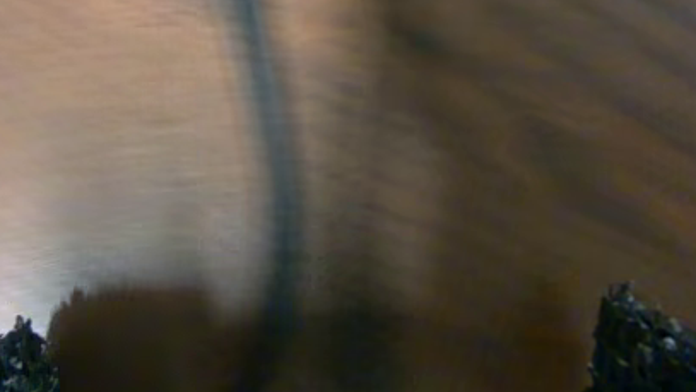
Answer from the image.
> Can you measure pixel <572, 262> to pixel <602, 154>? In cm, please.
Approx. 2.3 centimeters.
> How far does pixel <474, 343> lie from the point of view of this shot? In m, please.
Approx. 0.106 meters.
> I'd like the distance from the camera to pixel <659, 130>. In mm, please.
Approx. 117 millimeters.
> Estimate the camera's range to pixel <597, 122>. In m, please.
Approx. 0.116 meters.
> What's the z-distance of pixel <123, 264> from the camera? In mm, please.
Approx. 101 millimeters.
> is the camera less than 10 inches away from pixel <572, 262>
Yes.
